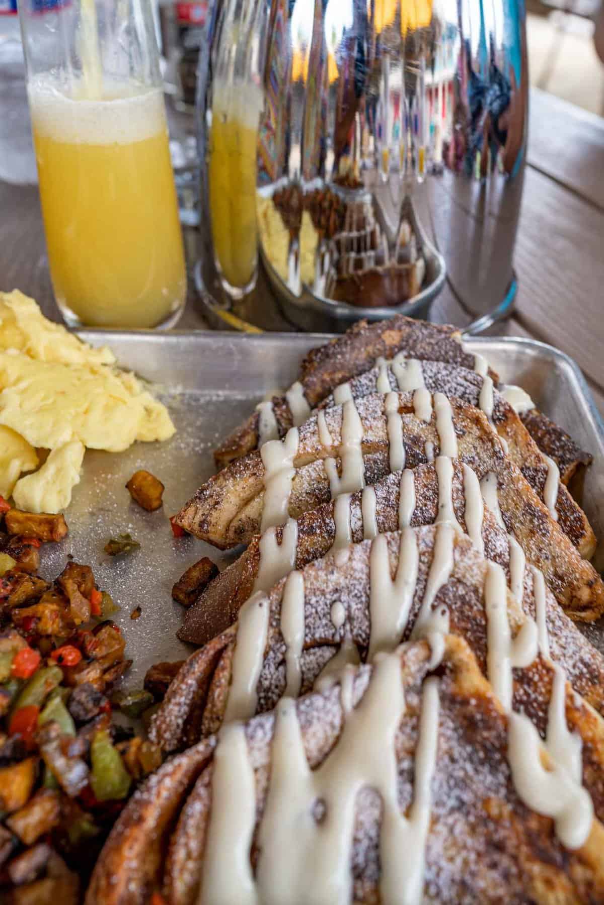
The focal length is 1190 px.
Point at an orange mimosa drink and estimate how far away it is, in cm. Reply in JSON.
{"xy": [108, 203], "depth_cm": 48.6}
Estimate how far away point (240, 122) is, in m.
0.485
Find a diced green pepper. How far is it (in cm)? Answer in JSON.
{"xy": [107, 769], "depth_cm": 31.9}
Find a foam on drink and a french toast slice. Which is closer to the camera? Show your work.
Foam on drink: pixel (96, 115), depth ≈ 46.3 cm
French toast slice: pixel (327, 444), depth ≈ 40.3 cm
Comparison: 40.3 < 46.3
Closer: french toast slice
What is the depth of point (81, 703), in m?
0.340
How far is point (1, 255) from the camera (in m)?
0.627
